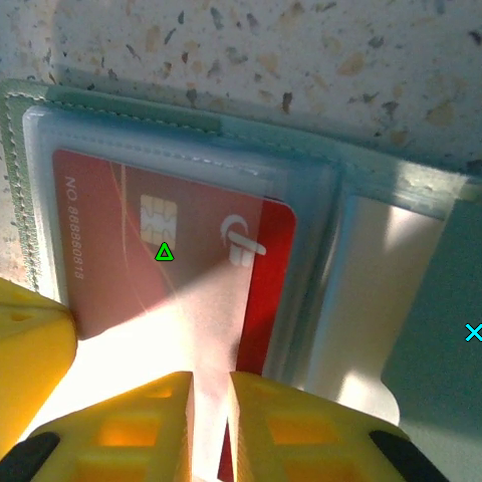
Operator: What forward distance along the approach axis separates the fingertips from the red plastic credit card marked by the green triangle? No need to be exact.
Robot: approximately 5 mm
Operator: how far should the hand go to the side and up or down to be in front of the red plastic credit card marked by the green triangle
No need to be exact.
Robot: 10 mm to the left, 34 mm up
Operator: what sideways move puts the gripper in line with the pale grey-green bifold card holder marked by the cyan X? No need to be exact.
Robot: 44 mm to the right
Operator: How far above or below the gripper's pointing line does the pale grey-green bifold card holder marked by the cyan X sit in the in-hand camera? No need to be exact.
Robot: 30 mm up
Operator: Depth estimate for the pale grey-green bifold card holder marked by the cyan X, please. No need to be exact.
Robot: approximately 65 mm
